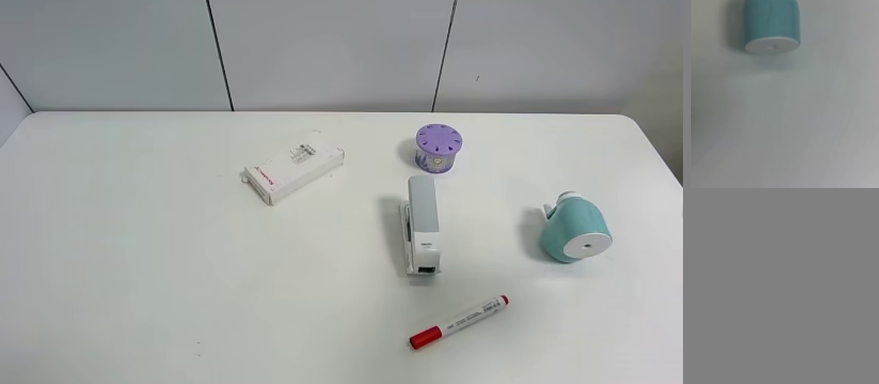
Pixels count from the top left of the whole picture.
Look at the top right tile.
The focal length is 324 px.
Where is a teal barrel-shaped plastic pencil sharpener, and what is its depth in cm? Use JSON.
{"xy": [771, 9], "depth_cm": 31.7}
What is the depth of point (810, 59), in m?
0.401
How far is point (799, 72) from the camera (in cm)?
39.6
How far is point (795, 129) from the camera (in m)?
0.382
